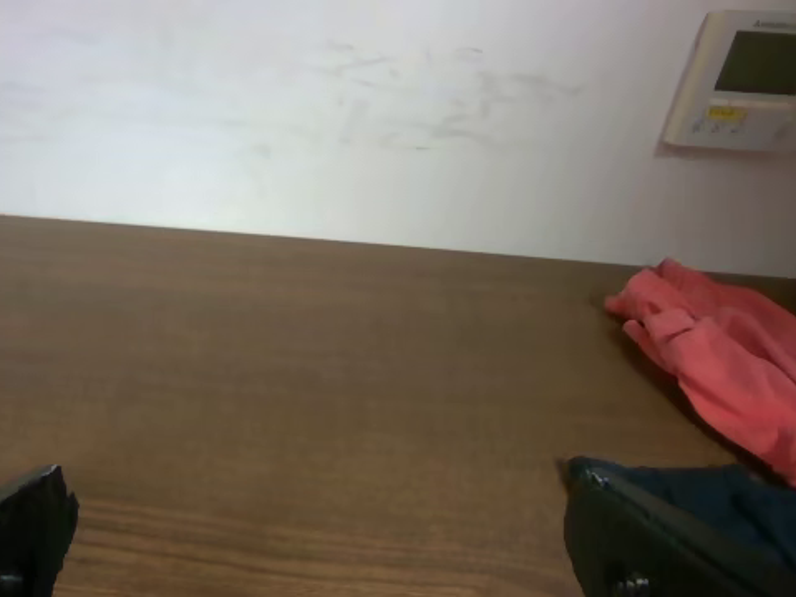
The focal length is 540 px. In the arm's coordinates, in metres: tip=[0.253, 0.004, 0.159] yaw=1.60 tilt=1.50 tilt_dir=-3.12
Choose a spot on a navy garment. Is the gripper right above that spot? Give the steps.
Navy garment: pixel (790, 521)
Going straight down, the gripper lands: below the picture
Error right in the picture ≈ 0.264 m
Error up in the picture ≈ 0.130 m
Picture right, in the arm's axes = (cos(yaw), sin(yaw)) = (cos(1.60), sin(1.60)) = (-0.029, 1.000)
Picture up, in the arm's axes = (-sin(yaw), cos(yaw)) = (-1.000, -0.029)
Move = error right * picture right + error up * picture up = 0.264 * (-0.029, 1.000) + 0.130 * (-1.000, -0.029) = (-0.138, 0.260) m
New position = tip + move = (0.253, 0.004) + (-0.138, 0.260) = (0.115, 0.264) m
Distance to move = sqrt((-0.138)^2 + 0.260^2) = 0.294 m
Lined up (within 0.02 m)? 0.294 >= 0.02, so no
